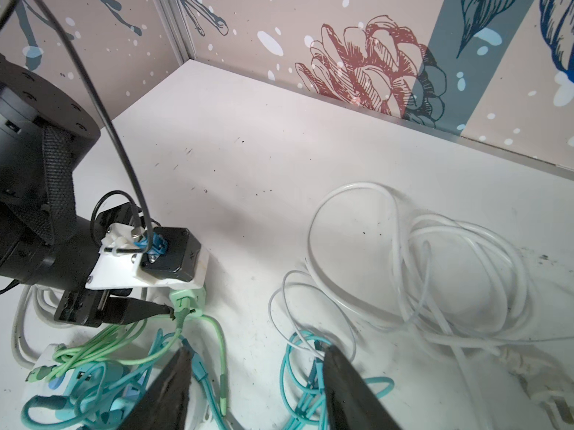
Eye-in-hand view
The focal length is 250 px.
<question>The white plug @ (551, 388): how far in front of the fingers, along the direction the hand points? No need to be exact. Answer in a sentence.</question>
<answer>The forward distance from the fingertips along the approach axis to the white plug @ (551, 388) is 5 centimeters.</answer>
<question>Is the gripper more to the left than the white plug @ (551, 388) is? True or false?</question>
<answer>True</answer>
